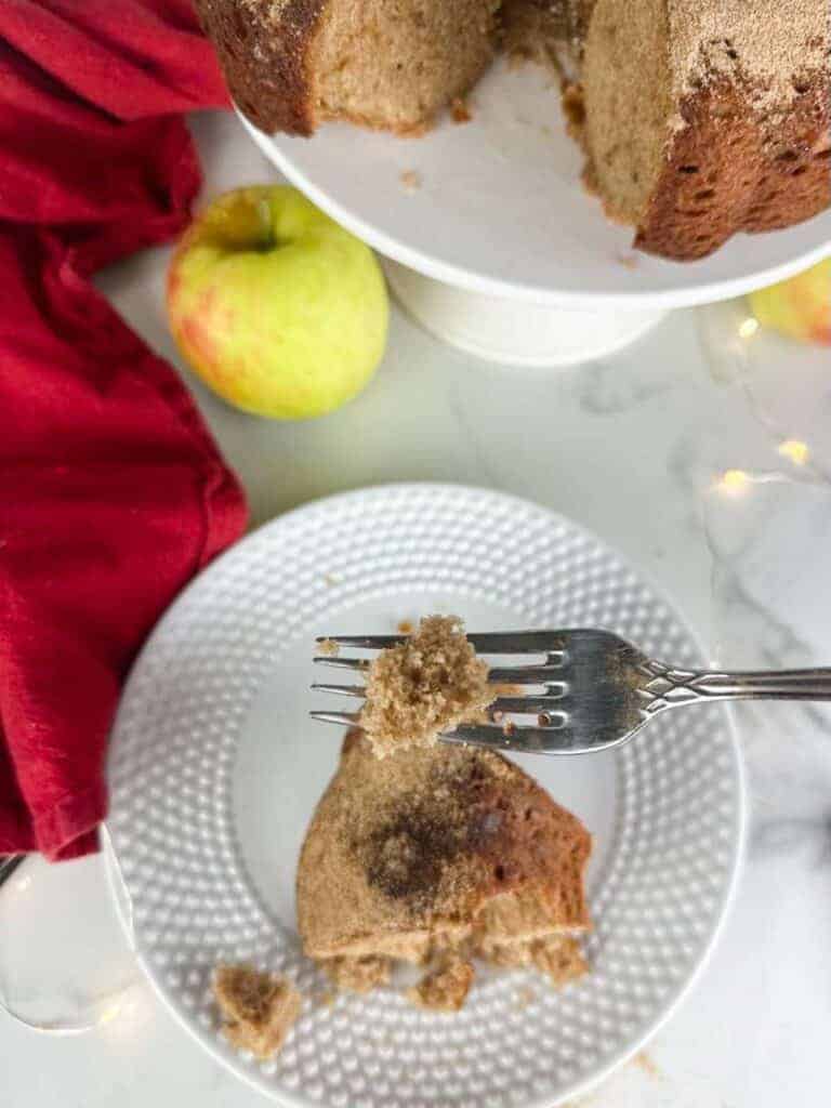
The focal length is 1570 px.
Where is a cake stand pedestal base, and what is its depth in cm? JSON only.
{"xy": [516, 324], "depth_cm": 48.4}
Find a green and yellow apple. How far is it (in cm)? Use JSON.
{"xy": [276, 305], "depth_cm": 44.0}
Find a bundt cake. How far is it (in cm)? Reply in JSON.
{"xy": [439, 867], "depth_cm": 40.1}
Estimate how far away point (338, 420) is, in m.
0.49
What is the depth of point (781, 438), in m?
0.49
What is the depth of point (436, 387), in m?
0.50
